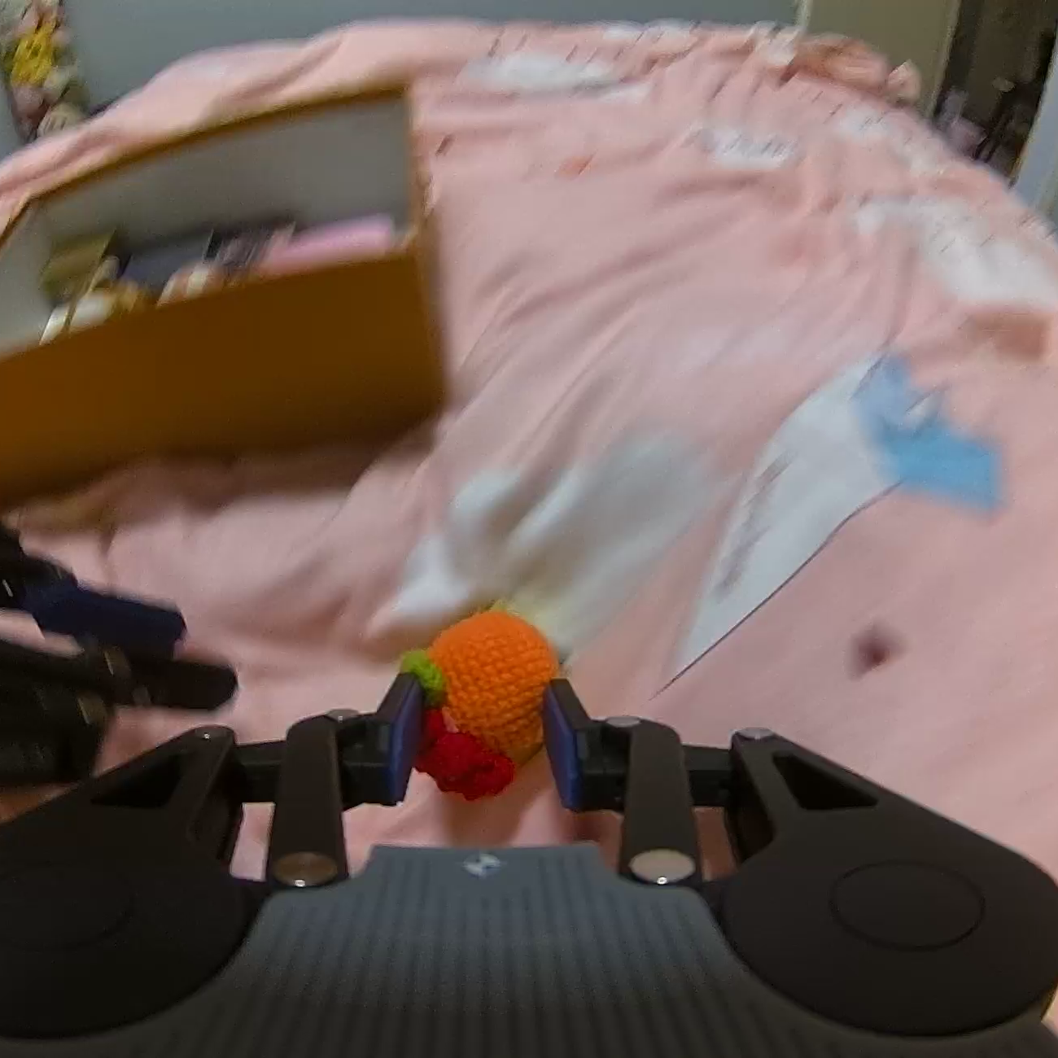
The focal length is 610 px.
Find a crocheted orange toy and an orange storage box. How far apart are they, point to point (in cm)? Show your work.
Crocheted orange toy: at (487, 670), depth: about 14.8 cm
Orange storage box: at (320, 354), depth: about 25.0 cm
Difference in the image plane: about 13.5 cm
Depth difference = 25.0 - 14.8 = 10.2 cm
Distance = sqrt(difference in the image plane^2 + depth difference^2) = sqrt(13.5^2 + 10.2^2) = 16.9 cm
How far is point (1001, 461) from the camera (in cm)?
13.0
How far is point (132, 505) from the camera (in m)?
0.284
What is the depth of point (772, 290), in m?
0.281
